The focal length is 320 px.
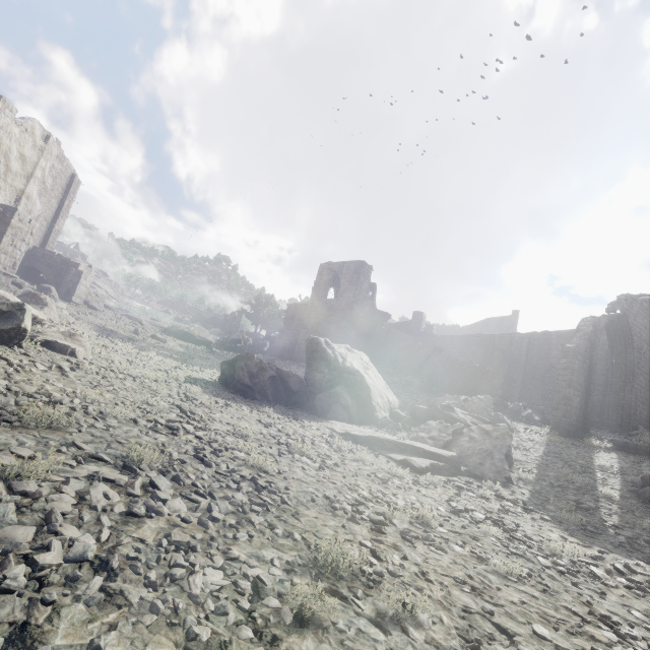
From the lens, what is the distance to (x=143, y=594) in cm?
177

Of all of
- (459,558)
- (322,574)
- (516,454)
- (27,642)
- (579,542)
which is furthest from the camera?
(516,454)

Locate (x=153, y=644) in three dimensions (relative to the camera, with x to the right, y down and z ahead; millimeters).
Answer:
(-790, 1475, 1501)

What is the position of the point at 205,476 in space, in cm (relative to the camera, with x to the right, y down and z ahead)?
(-137, 175, 374)

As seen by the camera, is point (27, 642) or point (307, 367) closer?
point (27, 642)

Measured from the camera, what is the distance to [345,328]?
103 ft

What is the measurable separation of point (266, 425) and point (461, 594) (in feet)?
19.8

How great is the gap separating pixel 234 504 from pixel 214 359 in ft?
85.4

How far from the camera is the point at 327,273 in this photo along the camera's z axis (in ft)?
116

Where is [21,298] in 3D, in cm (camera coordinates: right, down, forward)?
(-1192, -106, 1278)

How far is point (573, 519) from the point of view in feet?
21.5

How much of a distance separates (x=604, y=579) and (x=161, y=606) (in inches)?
207

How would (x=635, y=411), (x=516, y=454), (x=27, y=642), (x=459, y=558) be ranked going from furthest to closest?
(x=635, y=411) > (x=516, y=454) > (x=459, y=558) > (x=27, y=642)

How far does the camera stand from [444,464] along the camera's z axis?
8531 millimetres

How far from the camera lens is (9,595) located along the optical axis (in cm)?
149

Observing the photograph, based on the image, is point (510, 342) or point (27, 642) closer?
point (27, 642)

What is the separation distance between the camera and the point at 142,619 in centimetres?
161

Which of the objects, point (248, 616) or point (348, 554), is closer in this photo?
point (248, 616)

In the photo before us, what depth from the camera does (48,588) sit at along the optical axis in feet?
5.24

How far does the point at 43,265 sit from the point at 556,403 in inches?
1290

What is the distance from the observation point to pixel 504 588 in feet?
10.6

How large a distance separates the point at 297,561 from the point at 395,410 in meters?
13.4

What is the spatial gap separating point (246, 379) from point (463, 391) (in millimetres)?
13745
